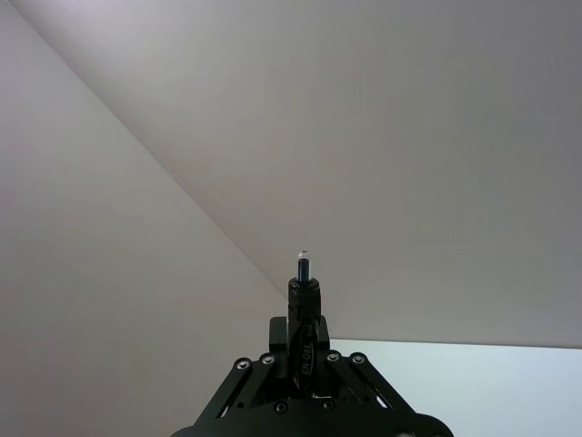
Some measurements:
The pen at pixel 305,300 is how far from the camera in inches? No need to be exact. 5
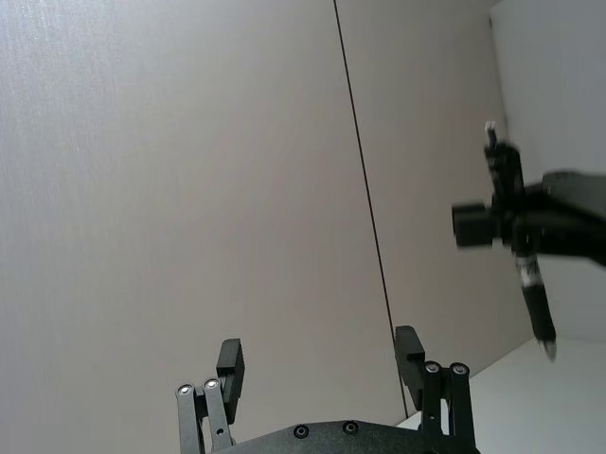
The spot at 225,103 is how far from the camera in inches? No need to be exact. 18
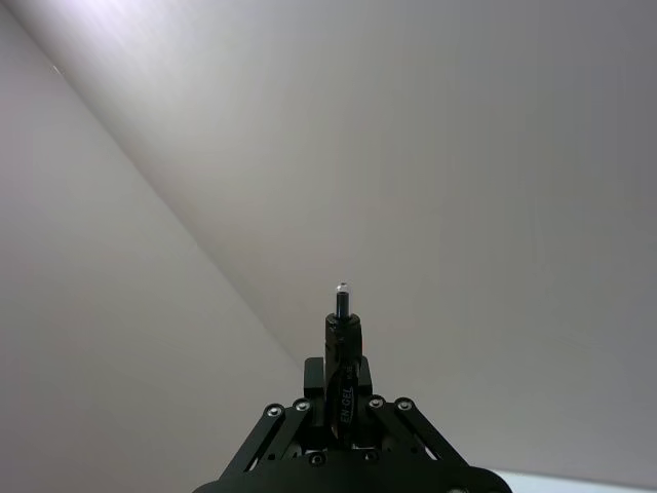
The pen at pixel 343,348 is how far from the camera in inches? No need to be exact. 5
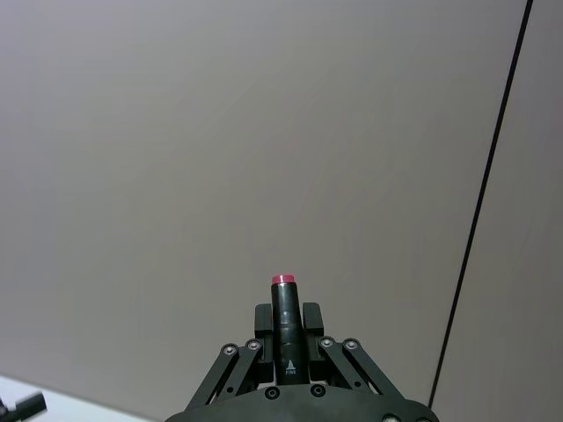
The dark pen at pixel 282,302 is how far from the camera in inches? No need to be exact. 6
